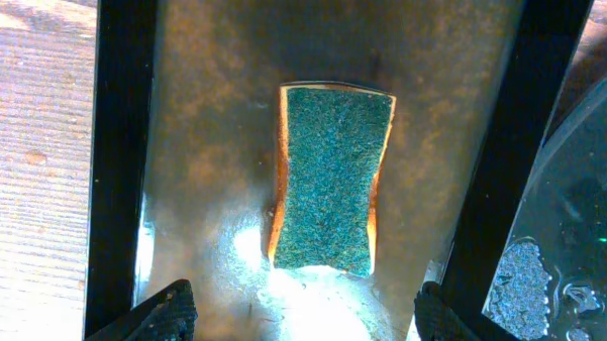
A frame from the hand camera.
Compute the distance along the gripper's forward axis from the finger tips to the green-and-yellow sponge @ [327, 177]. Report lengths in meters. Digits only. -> 0.063
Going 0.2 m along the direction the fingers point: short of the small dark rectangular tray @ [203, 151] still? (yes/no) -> No.
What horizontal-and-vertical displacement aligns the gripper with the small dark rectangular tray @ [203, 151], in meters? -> left: 0.054, up: 0.010
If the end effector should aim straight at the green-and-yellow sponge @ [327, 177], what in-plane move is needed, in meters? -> right: 0.011, up: 0.009
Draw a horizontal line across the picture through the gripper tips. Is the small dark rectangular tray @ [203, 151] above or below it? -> Above.
